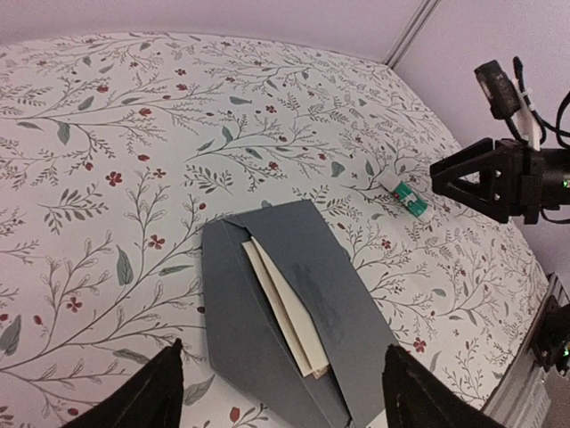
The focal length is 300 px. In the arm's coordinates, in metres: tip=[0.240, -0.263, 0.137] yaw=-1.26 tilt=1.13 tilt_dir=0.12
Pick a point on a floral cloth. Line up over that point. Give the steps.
Floral cloth: at (139, 137)
Spot straight below the gripper: (213, 384)
Offset right in the picture ≈ -0.113 m
Offset up in the picture ≈ 0.224 m
Picture right, in the arm's axes = (cos(yaw), sin(yaw)) = (cos(-1.26), sin(-1.26)) = (0.306, -0.952)
Picture up, in the arm's axes = (-sin(yaw), cos(yaw)) = (0.952, 0.306)
Move = offset right × picture right + offset up × picture up = -0.113 × (0.306, -0.952) + 0.224 × (0.952, 0.306) = (0.179, 0.176) m
New position = tip + move = (0.240, -0.263) + (0.179, 0.176) = (0.419, -0.087) m
Length of the move = √(0.179² + 0.176²) = 0.251 m
Lined up already (within 0.02 m)? 0.251 ≥ 0.02, so no
